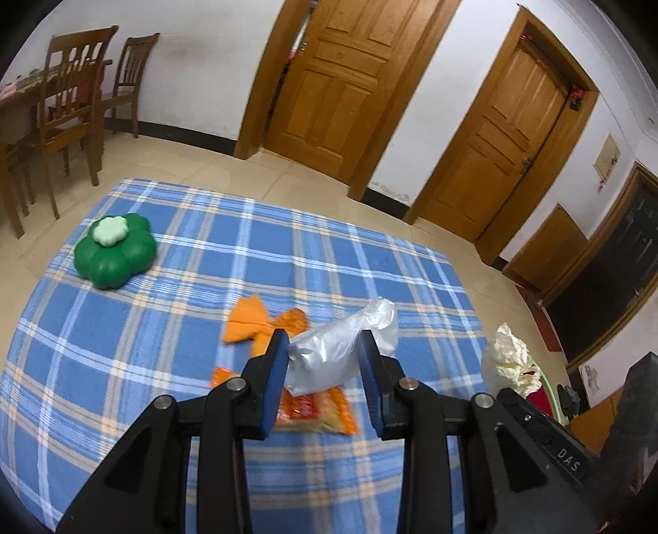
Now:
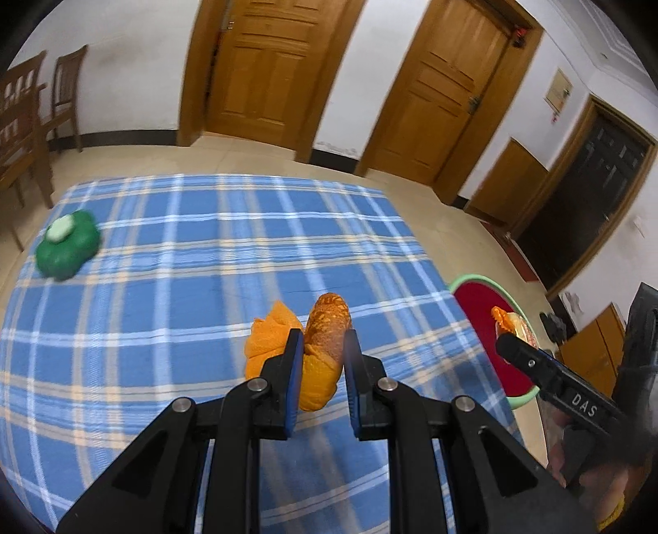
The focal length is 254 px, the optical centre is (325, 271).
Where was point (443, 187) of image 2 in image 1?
[485, 246]
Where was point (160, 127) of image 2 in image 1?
[219, 134]
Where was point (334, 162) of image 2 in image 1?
[386, 205]
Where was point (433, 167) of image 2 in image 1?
[479, 224]
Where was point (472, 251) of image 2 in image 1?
[504, 315]
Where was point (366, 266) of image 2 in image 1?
[432, 340]
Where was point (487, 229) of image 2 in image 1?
[521, 294]
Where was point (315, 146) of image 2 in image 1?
[370, 185]
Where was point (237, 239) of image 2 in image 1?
[310, 291]
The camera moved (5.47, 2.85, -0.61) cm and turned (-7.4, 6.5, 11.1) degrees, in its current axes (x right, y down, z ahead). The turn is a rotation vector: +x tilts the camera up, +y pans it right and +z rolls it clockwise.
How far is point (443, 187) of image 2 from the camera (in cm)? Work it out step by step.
Match in image 1: (485, 246)
Lens distortion: too large to triangulate
Depth by eye ≈ 207.8 cm
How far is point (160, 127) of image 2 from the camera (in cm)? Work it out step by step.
Match in image 1: (219, 134)
Lens distortion: too large to triangulate
Depth by eye ≈ 130.6 cm
